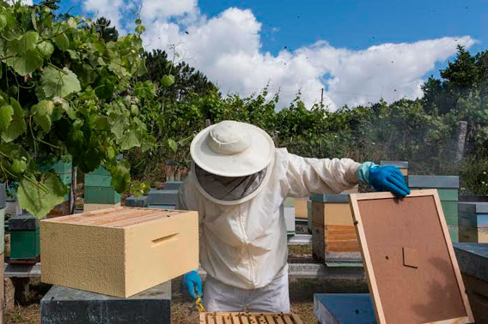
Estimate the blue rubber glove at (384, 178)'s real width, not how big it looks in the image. 0.12 meters
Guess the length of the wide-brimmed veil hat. 0.41 meters
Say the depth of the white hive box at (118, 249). 1.84 meters
